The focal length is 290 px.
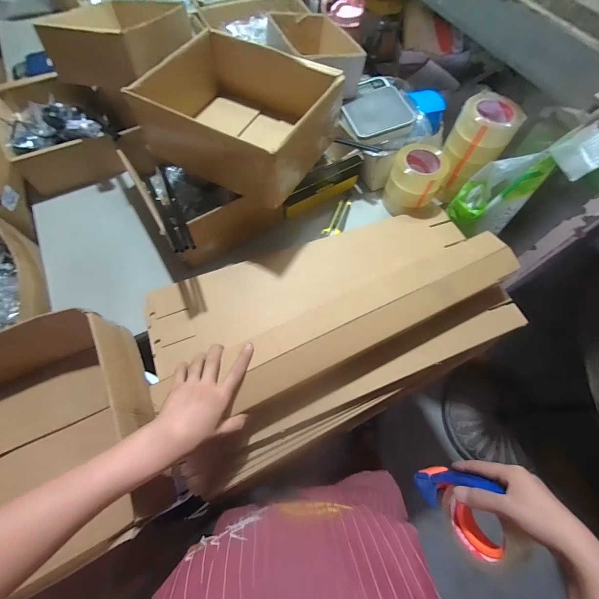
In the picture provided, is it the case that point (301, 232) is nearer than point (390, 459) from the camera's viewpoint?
Yes

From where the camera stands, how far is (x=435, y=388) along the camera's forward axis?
129.0 centimetres

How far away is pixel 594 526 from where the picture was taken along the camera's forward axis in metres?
1.011

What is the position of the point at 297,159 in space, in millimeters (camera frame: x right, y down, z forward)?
(-3, -246, 516)

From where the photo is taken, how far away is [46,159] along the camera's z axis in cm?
67.0

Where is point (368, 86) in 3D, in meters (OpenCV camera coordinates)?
(0.178, -0.549, 0.759)

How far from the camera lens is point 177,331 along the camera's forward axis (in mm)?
547

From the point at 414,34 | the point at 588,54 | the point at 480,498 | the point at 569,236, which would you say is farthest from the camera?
the point at 414,34

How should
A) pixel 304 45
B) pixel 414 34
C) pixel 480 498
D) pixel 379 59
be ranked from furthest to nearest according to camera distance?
pixel 379 59 → pixel 414 34 → pixel 304 45 → pixel 480 498

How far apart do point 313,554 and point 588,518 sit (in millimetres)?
1378

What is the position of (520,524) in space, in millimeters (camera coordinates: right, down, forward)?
(255, 260, 340)

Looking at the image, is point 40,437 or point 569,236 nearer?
point 40,437

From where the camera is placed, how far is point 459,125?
2.034ft

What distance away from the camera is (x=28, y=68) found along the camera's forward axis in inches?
34.40

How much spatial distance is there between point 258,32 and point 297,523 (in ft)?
4.170

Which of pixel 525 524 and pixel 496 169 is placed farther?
pixel 496 169

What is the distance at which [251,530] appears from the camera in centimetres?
26.7

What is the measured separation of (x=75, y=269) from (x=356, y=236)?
0.609 meters

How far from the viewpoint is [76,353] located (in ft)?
1.893

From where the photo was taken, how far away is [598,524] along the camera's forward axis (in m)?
0.998

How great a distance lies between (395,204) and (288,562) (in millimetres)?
675

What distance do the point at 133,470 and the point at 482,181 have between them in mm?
775

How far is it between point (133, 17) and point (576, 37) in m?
1.021
